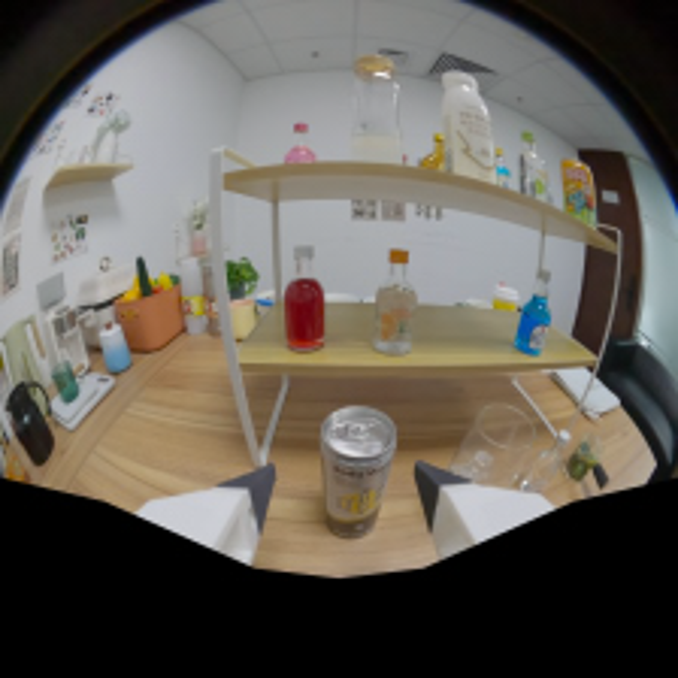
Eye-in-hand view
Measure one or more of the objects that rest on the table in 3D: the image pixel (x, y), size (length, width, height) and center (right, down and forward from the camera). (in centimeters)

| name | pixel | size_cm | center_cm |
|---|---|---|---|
| silver beverage can | [358, 443] | [5.0, 4.9, 14.6] | [1.2, 13.2, 20.2] |

